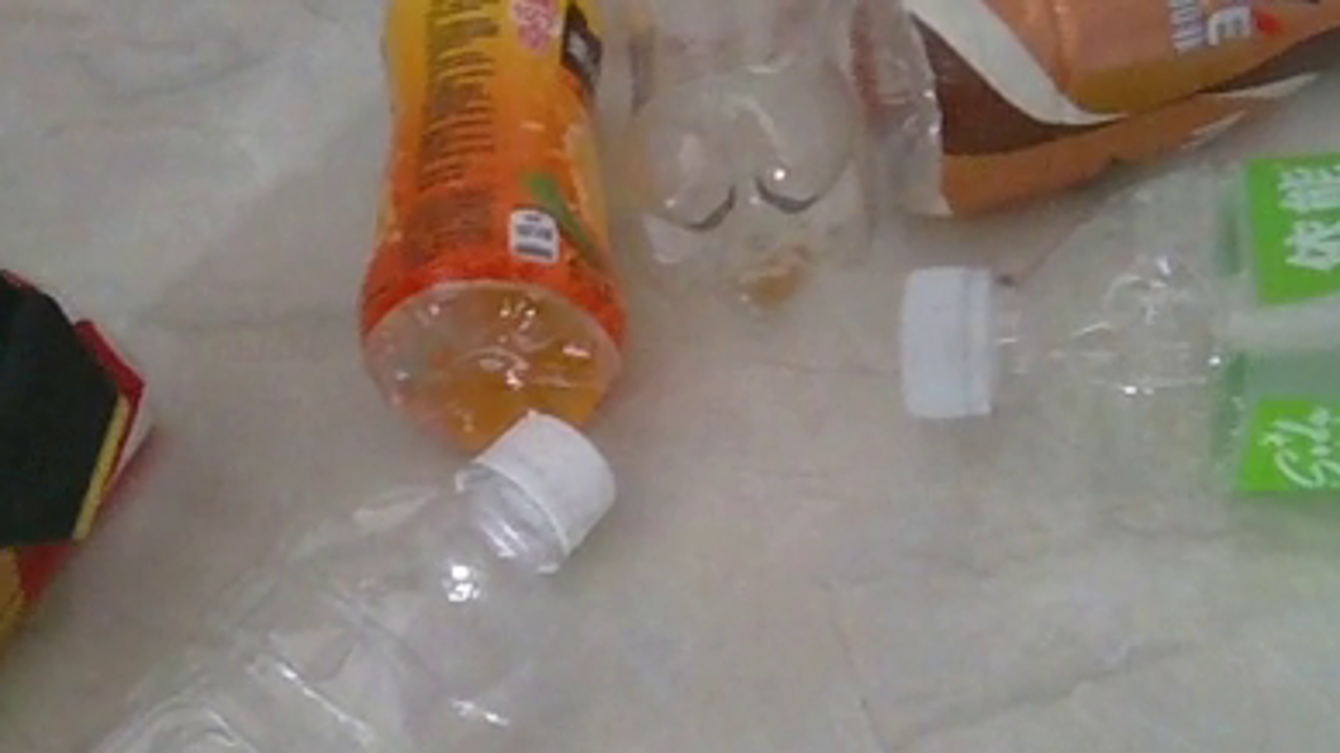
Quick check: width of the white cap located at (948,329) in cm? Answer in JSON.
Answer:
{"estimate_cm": 1.8}
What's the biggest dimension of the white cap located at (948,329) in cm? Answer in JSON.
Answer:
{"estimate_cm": 3.2}
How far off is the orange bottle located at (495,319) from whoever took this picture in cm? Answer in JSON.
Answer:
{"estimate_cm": 31.1}
